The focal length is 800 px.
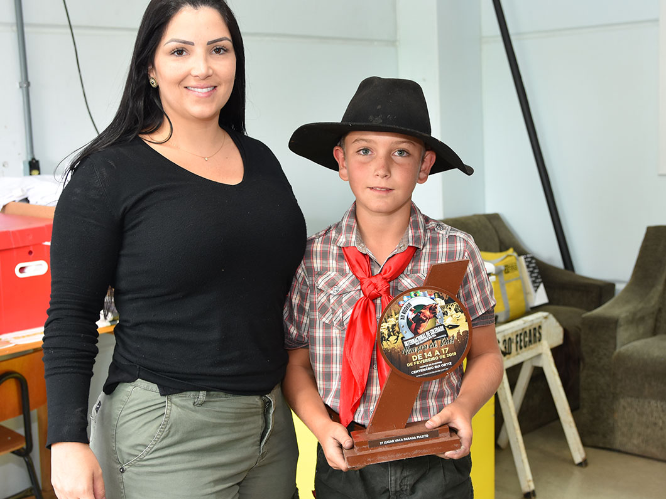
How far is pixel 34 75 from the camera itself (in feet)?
9.64

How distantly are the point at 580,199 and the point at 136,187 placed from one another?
3.55m

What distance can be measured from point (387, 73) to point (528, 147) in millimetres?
884

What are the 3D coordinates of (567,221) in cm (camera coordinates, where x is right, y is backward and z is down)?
(128, -438, -15)

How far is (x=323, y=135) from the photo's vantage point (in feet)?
4.76

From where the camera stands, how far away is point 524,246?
4544mm

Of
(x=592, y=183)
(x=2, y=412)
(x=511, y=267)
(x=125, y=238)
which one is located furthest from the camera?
(x=592, y=183)

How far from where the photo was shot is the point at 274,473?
1299mm

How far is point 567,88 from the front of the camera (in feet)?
14.1

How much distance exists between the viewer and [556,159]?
4389 mm

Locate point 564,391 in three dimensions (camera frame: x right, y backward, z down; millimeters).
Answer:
(1052, -3612, 646)

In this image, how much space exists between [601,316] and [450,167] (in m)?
2.11

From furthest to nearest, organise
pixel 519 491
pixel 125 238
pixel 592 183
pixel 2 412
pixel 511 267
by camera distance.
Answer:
pixel 592 183, pixel 511 267, pixel 519 491, pixel 2 412, pixel 125 238

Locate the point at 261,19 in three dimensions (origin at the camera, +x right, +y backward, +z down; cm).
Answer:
(-33, -375, -108)

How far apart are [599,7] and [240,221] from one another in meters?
3.49

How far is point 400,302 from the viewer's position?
48.4 inches

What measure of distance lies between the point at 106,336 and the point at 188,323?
6.78 ft

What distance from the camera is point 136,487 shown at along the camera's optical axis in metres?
1.19

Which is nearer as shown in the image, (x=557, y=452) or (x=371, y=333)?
(x=371, y=333)

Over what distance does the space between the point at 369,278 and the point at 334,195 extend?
9.32 feet

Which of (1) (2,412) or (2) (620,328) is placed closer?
(1) (2,412)

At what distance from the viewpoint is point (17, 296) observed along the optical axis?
2.48 meters

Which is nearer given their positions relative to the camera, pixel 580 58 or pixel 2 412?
pixel 2 412
